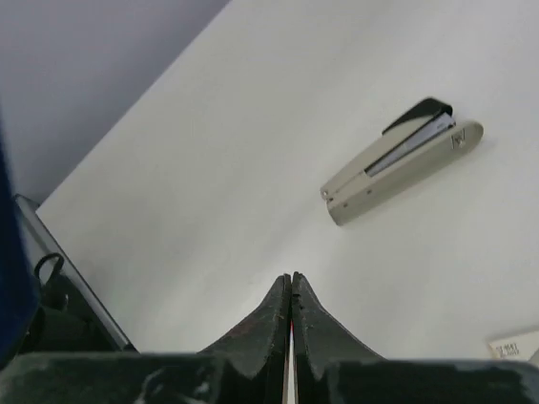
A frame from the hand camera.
[INFO] gripper opening for the larger beige stapler: 56 mm
[INFO] physical length of the larger beige stapler: 137 mm
[INFO] distance camera to the larger beige stapler: 338 mm
